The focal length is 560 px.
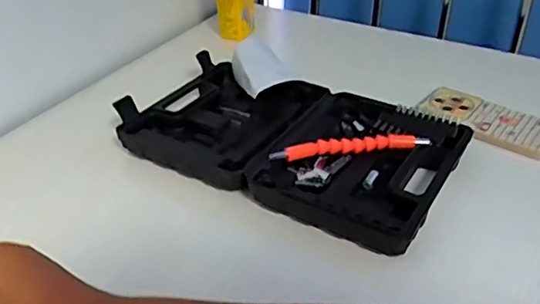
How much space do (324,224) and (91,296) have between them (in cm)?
24.3

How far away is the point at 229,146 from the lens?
0.62 meters

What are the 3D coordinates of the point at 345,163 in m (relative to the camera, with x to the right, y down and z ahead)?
(0.081, 0.012, 0.593)

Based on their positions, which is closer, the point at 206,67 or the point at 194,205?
the point at 194,205

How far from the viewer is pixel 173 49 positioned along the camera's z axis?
2.836 feet

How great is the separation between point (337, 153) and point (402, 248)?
14.4 centimetres

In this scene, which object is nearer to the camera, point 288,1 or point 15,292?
point 15,292

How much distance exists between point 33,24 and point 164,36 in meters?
0.29

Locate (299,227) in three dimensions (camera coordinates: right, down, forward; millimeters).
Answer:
(28, 72, 532)

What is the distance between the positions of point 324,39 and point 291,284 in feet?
2.03

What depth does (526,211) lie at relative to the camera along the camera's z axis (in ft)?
1.97

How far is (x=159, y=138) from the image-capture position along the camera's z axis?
0.61 m

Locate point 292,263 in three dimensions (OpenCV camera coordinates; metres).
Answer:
(0.022, 0.109, 0.543)

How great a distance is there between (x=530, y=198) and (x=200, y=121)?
1.248 feet

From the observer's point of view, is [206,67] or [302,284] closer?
[302,284]

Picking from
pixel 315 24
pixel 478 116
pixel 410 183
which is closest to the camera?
pixel 410 183

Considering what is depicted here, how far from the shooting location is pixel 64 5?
117.7 cm

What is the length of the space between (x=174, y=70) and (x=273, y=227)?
0.38 m

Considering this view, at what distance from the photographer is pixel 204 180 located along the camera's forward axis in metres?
0.58

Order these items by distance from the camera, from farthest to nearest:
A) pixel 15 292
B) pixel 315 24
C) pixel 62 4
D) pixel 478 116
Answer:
pixel 62 4 > pixel 315 24 > pixel 478 116 > pixel 15 292

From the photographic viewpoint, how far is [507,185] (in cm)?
61.7

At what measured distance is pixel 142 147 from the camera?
23.88 inches

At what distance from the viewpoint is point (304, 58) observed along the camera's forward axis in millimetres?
1130
